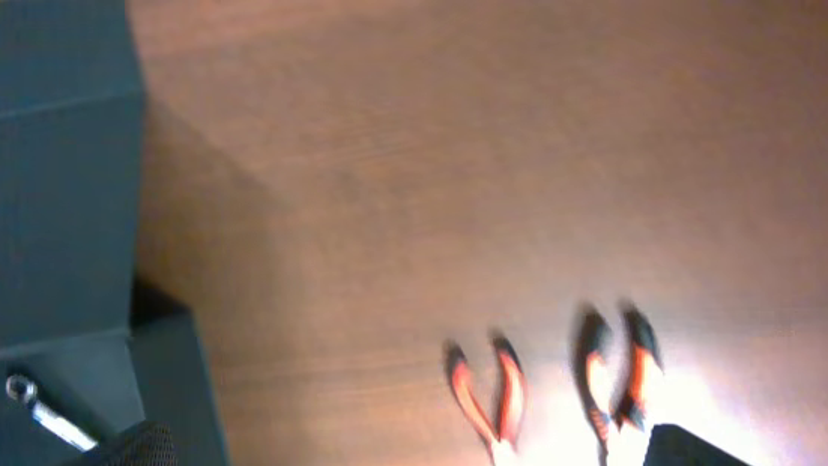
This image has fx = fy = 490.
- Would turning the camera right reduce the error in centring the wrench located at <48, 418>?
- No.
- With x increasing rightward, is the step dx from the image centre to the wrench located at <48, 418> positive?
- No.
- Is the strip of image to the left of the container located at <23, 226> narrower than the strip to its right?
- Yes.
